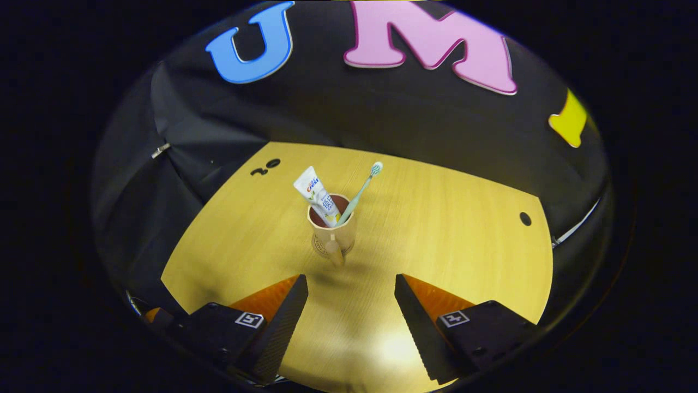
Please compare the point at column 373, row 147 and the cup at column 330, row 236 and say which is nearer to the camera. Reply in plain English.
That's the cup at column 330, row 236.

is the point at column 388, row 157 behind the point at column 259, row 301 depth-wise
Answer yes or no.
yes

does the point at column 305, row 134 sit further than 1.2 m away from the lens
Answer yes or no.
no

is the point at column 407, row 113 closer than 0.7 m to the camera
Answer yes or no.
yes

Range to the point at column 330, row 229? A rough figure will do. Reply in plain English.
The point at column 330, row 229 sits about 0.26 m away.

Please report the distance between the lens and the point at column 404, row 263. A rough figure will do. Reply in plain English.
Estimated at 0.31 m.

What's the spatial distance between the point at column 404, row 263 and the point at column 330, row 229? A rough figure will do. Reply in plain English.
About 0.17 m, straight-line.

